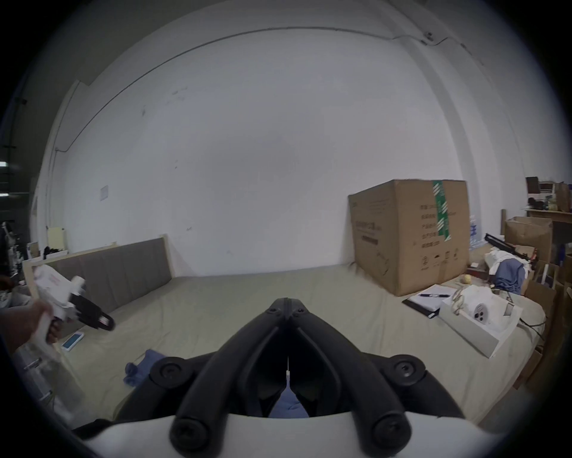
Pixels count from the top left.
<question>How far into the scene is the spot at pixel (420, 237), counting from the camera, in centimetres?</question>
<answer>56.4 centimetres.</answer>
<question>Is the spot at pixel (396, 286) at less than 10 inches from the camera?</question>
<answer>No.</answer>
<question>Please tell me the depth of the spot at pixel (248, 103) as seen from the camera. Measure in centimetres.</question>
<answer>Somewhere near 113.4 centimetres.</answer>
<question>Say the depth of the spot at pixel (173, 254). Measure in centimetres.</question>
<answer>125.4 centimetres from the camera.</answer>
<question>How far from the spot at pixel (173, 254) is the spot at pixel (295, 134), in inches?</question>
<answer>Roughly 55.2 inches.</answer>
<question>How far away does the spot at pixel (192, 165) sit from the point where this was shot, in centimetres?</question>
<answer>Looks like 119.1 centimetres.</answer>
